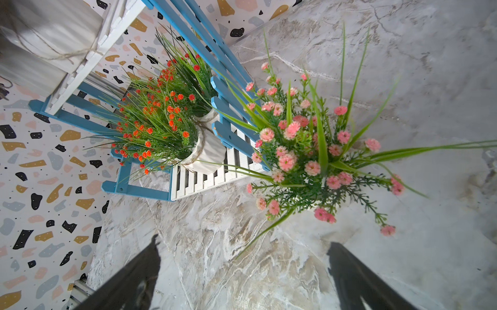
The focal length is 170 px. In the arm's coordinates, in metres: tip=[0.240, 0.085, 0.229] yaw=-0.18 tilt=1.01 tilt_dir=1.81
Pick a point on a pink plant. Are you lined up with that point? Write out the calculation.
Pink plant: pixel (313, 168)
Spot straight below the gripper: (324, 244)
Gap right in the picture: about 0.033 m, after correcting for the viewing angle (in raw pixels, the point is left of the landing spot)
Gap up in the picture: about 0.052 m
Picture right, in the arm's axes = (cos(yaw), sin(yaw)) = (cos(-0.18), sin(-0.18)) = (0.984, -0.179)
Picture up, in the arm's axes = (-sin(yaw), cos(yaw)) = (0.179, 0.984)
Move = gap right * picture right + gap up * picture up = 0.033 * (0.984, -0.179) + 0.052 * (0.179, 0.984) = (0.042, 0.045) m
Target = tip + move = (0.240, 0.085) + (0.042, 0.045) = (0.282, 0.130) m
Distance to move = sqrt(0.042^2 + 0.045^2) = 0.062 m
Lined up (within 0.02 m)? 0.062 >= 0.02, so no
